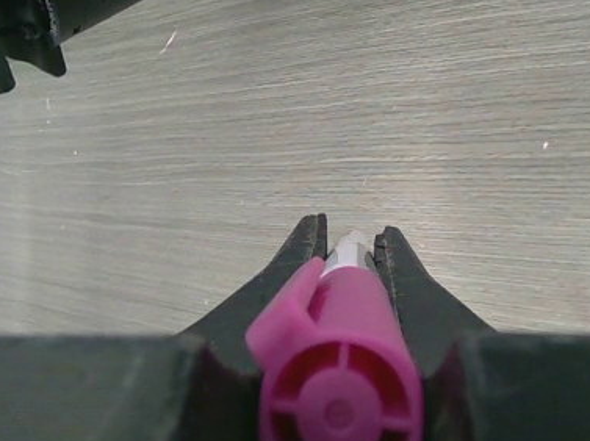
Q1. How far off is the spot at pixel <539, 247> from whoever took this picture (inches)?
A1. ~12.0 inches

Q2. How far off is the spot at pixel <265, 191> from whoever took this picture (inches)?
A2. ~16.8 inches

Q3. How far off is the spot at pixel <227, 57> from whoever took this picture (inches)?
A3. ~17.4 inches

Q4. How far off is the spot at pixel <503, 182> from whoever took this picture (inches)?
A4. ~12.4 inches

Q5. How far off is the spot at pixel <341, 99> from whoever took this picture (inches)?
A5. ~14.9 inches

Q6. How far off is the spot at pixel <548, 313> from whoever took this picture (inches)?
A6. ~12.0 inches

